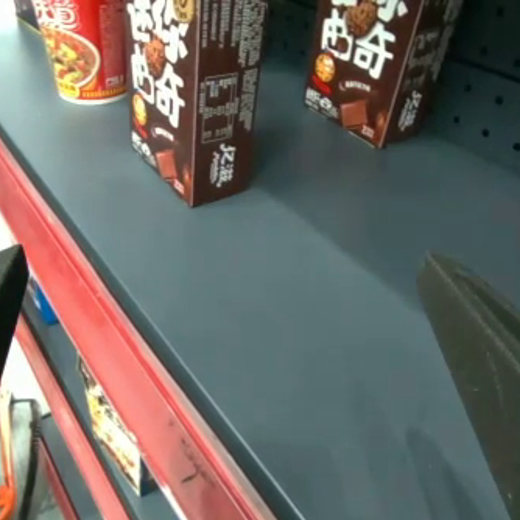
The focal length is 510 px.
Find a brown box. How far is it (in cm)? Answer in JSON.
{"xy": [383, 38], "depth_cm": 35.9}
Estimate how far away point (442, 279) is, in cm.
11.0
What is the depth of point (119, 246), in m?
0.318
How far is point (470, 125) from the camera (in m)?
0.390
